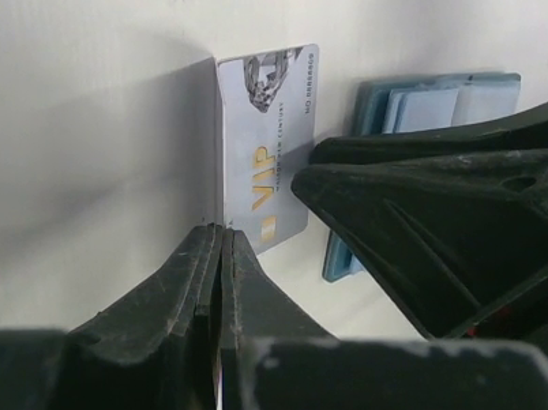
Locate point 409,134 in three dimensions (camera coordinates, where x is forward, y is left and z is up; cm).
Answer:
(22.1, -5.5, 2.9)

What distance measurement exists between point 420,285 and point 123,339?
14.6 cm

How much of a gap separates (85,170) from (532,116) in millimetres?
166

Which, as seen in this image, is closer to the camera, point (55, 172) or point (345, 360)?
point (345, 360)

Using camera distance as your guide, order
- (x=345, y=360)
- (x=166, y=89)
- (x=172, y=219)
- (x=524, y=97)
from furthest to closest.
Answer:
(x=524, y=97), (x=172, y=219), (x=166, y=89), (x=345, y=360)

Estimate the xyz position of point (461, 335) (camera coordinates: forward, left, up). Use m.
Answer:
(0.190, -0.064, -0.045)

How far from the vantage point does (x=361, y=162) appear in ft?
0.747

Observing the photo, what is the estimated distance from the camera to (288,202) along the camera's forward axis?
23.2 centimetres

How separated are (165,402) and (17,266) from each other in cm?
11.8

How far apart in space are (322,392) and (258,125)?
0.174 meters

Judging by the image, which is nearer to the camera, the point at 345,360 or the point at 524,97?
the point at 345,360

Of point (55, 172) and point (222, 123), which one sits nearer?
point (55, 172)

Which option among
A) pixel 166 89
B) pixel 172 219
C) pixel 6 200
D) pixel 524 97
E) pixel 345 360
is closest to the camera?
pixel 345 360

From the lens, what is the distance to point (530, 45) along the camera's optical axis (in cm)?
36.1

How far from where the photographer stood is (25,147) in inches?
5.57

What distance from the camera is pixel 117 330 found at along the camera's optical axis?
0.250ft

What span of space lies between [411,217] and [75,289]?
0.117 metres

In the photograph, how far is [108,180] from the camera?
0.541 ft

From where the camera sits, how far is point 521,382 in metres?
0.034

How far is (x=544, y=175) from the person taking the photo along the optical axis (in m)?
0.167

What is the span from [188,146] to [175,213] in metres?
0.025

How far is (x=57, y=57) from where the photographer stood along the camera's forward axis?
0.456ft

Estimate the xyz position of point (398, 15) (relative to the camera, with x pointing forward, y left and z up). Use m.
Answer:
(0.243, -0.057, 0.086)
